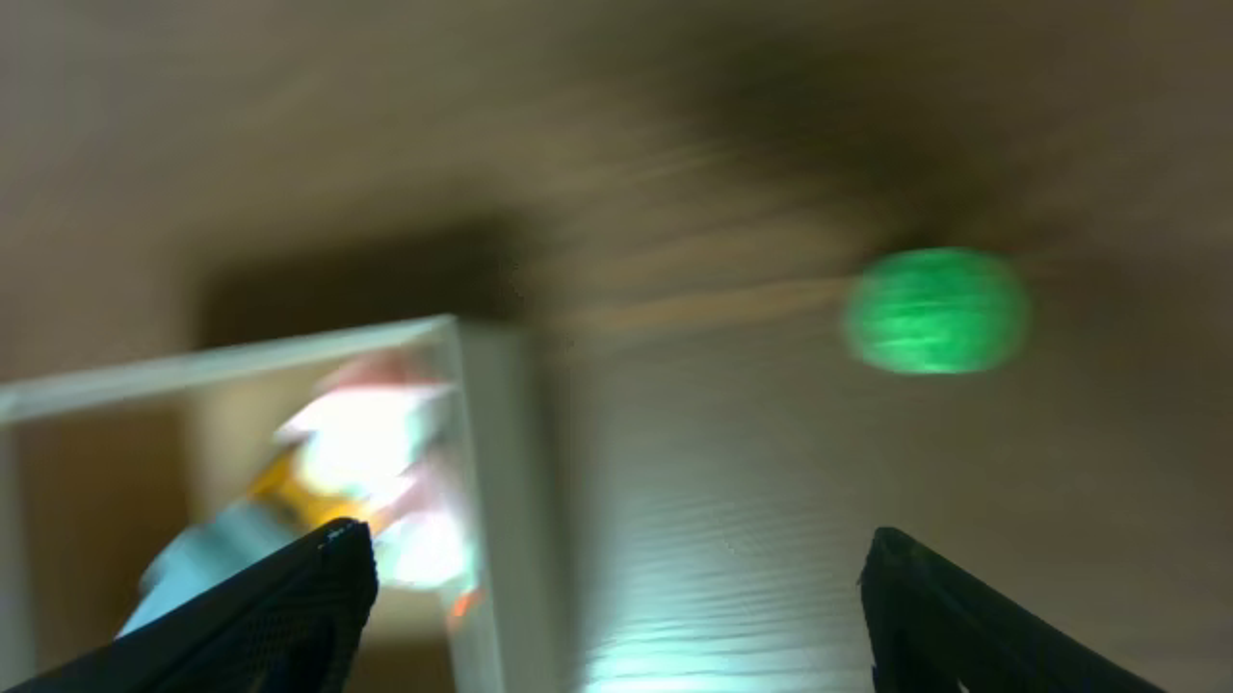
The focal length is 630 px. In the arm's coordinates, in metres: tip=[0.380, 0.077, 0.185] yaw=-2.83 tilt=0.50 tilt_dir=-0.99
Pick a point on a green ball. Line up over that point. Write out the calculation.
Green ball: pixel (939, 301)
Where the gripper would land: (673, 442)
Error right in the image ≈ 0.108 m
Error up in the image ≈ 0.061 m
Image right, in the arm's axes = (cos(yaw), sin(yaw)) = (cos(-2.83), sin(-2.83)) = (-0.952, -0.307)
Image up, in the arm's axes = (-sin(yaw), cos(yaw)) = (0.307, -0.952)
Move = error right × image right + error up × image up = 0.108 × (-0.952, -0.307) + 0.061 × (0.307, -0.952) = (-0.084, -0.091) m
New position = tip + move = (0.380, 0.077) + (-0.084, -0.091) = (0.296, -0.014) m
Distance to move = √((-0.084)² + (-0.091)²) = 0.124 m
Already lined up (within 0.02 m)? 0.124 ≥ 0.02, so no
